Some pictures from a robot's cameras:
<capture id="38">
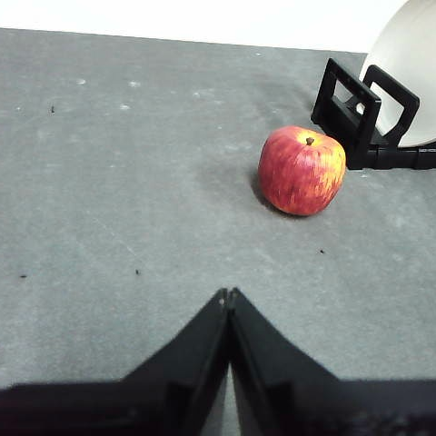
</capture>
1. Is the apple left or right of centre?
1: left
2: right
2
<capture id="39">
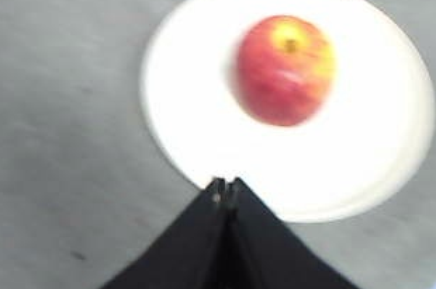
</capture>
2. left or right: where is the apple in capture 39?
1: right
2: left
1
